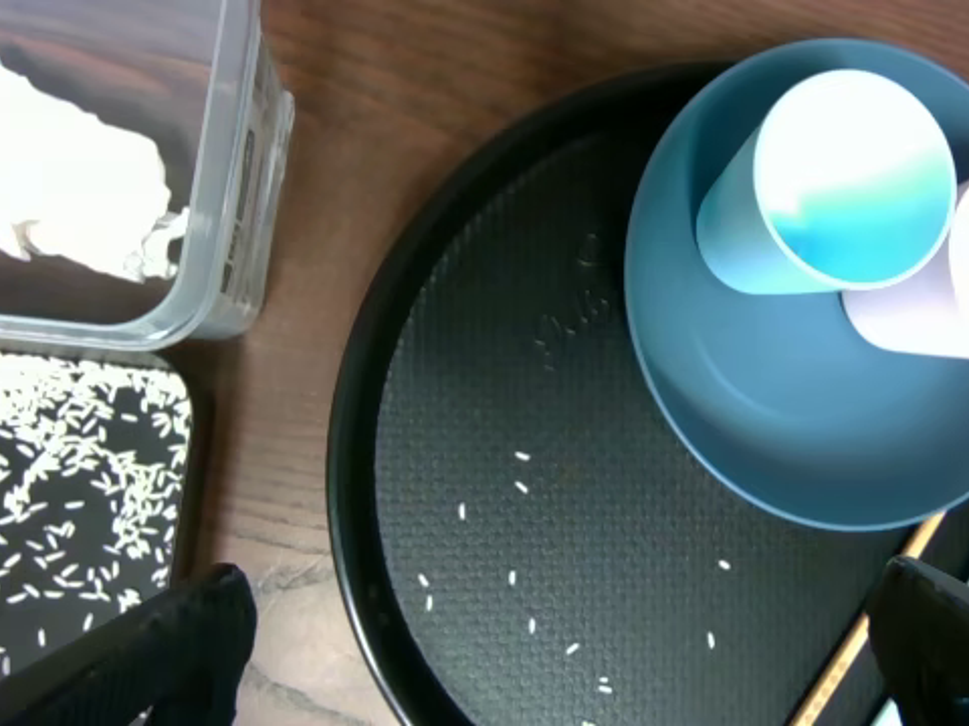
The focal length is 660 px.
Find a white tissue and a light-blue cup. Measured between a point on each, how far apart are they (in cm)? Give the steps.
White tissue: at (71, 192), depth ≈ 23.4 cm
Light-blue cup: at (826, 212), depth ≈ 26.6 cm
Difference in the image plane ≈ 28.4 cm
Depth difference = 26.6 − 23.4 = 3.2 cm
Total distance = √(difference in the image plane² + depth difference²) = √(28.4² + 3.2²) = 28.6 cm
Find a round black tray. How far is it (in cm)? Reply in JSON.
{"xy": [489, 372], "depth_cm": 28.4}
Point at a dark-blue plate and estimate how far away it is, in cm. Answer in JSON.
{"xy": [848, 432], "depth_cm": 30.4}
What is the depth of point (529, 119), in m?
0.282
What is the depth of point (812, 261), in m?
0.263
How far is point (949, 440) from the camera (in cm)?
28.9
